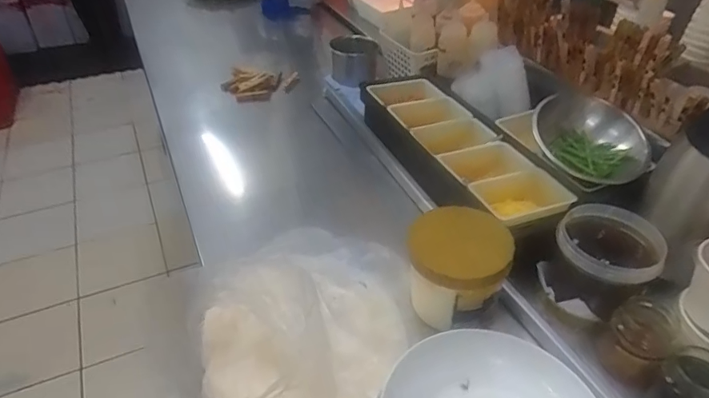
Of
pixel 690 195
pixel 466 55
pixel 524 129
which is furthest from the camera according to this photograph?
pixel 466 55

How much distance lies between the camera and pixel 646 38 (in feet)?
2.324

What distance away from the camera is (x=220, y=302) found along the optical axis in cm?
57.3

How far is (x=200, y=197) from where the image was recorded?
1.319m

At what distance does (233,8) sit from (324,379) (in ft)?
4.901

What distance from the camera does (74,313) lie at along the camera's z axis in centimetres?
169.0

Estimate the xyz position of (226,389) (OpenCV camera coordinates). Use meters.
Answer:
(-0.142, 0.212, 0.549)

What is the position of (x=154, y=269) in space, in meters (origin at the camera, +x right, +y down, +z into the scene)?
(-0.734, 0.260, 1.814)

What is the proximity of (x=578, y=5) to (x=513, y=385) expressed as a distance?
61.0 centimetres

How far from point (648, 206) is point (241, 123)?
3.102ft

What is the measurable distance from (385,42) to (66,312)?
140.5cm

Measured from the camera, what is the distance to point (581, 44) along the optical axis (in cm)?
81.5

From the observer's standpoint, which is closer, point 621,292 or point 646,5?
point 621,292

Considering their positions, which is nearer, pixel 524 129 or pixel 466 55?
pixel 524 129

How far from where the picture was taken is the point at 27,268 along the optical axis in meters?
1.830

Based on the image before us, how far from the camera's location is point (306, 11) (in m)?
1.649

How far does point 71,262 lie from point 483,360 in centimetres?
176.3

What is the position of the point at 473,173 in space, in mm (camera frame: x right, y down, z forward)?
(196, -43, 816)

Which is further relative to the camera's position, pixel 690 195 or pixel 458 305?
pixel 690 195

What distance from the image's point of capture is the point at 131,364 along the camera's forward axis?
1.530 metres

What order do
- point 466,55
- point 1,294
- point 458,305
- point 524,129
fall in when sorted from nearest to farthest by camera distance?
point 458,305
point 524,129
point 466,55
point 1,294

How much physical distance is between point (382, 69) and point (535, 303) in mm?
703

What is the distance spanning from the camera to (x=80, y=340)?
5.325 ft
